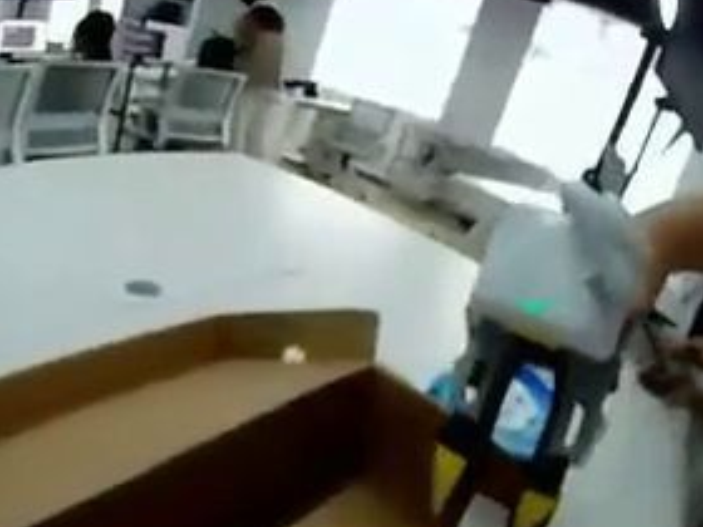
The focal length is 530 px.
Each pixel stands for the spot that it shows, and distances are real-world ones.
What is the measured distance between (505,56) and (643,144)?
128.07 inches

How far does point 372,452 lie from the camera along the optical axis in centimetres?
35.9

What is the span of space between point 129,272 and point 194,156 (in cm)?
70.9

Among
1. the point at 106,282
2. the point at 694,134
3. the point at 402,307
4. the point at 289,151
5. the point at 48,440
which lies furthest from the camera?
the point at 289,151

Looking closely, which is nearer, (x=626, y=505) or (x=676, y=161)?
(x=626, y=505)

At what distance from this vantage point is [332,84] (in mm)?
5492

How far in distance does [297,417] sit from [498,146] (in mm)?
4921

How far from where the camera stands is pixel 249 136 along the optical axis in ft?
11.159

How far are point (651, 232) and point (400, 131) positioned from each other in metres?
4.844

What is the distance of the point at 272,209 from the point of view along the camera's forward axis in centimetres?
95.8

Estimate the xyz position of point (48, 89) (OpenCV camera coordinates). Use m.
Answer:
(-1.328, -0.908, 2.089)

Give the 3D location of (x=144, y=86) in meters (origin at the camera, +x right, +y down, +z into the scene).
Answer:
(-1.470, -1.416, 3.631)

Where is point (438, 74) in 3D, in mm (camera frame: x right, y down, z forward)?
(864, -1926, 5012)

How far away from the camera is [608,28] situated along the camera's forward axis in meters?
4.193

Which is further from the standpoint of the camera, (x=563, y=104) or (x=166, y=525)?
(x=563, y=104)

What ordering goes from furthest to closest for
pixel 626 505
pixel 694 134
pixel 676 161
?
1. pixel 676 161
2. pixel 694 134
3. pixel 626 505

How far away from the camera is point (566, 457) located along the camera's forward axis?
26.2cm

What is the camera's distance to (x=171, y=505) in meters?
0.224

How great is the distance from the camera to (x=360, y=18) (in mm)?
5285

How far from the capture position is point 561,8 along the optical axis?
4.365 meters

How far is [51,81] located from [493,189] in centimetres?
214.1

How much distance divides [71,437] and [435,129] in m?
5.088

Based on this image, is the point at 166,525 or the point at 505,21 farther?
the point at 505,21
